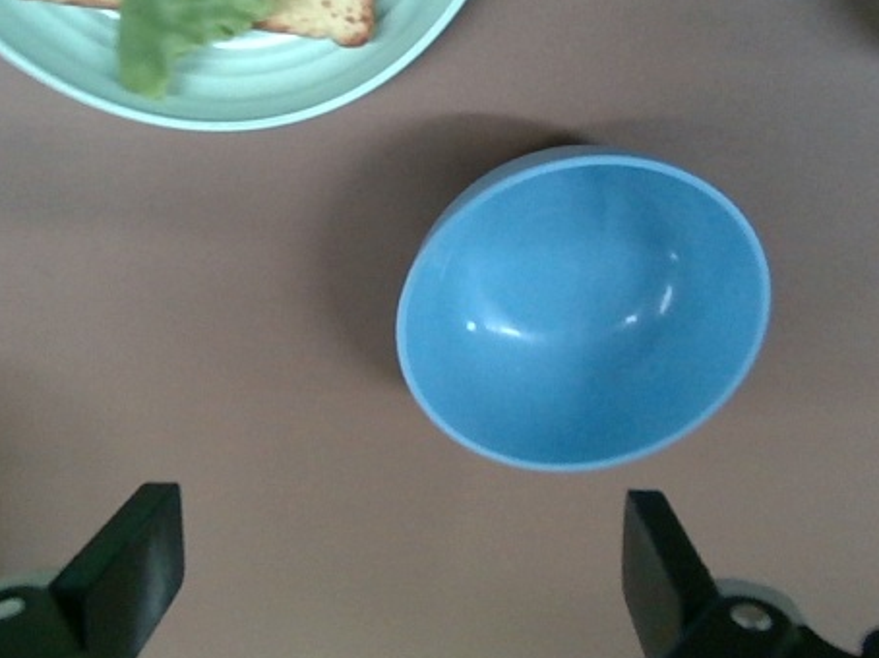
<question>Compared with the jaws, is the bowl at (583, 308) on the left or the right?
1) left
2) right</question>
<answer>2</answer>
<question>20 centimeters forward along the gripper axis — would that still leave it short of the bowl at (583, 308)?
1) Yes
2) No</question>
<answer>2</answer>
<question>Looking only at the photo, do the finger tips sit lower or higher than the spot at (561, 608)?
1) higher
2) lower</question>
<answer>1</answer>
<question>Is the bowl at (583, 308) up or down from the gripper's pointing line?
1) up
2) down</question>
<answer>1</answer>
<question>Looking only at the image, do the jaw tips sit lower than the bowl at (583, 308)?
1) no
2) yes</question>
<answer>2</answer>
